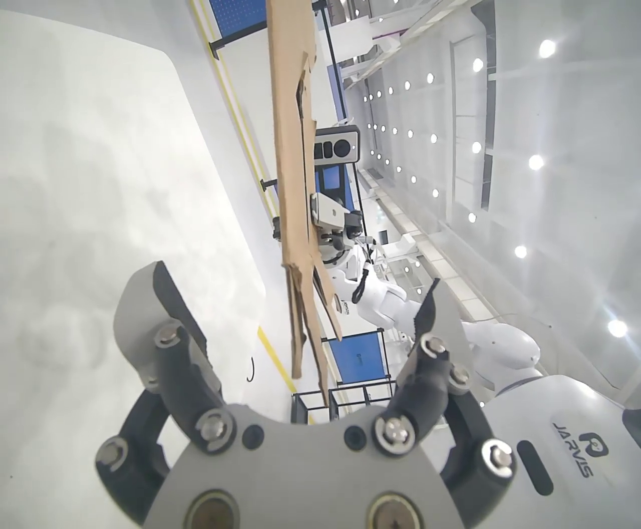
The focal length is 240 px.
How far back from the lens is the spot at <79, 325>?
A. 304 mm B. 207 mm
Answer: B.
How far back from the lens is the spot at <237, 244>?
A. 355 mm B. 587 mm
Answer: B.
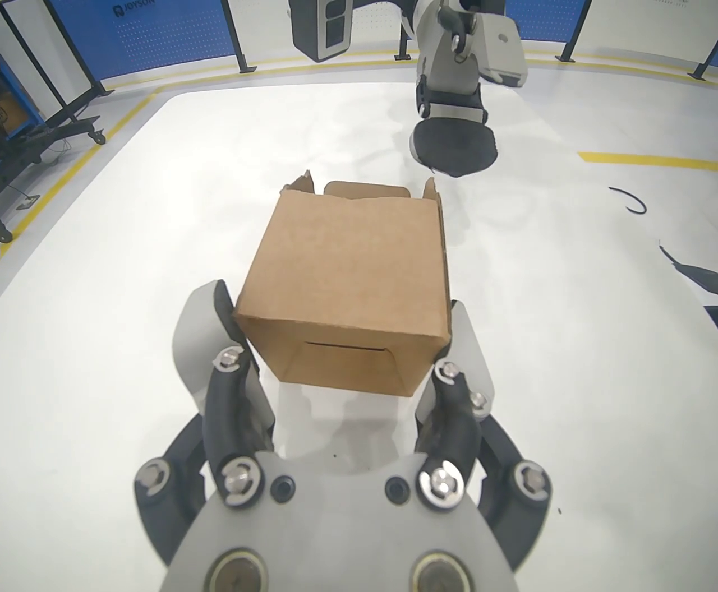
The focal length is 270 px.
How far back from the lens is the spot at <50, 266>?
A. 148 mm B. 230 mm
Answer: B.
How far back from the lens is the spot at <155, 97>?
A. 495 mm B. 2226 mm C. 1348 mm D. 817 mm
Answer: B.
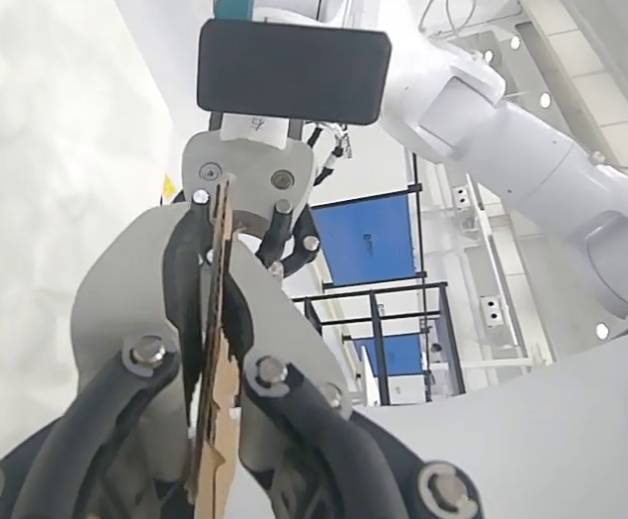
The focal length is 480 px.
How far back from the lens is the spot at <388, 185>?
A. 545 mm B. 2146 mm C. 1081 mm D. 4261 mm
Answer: D.
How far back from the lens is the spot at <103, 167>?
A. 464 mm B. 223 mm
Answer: A.
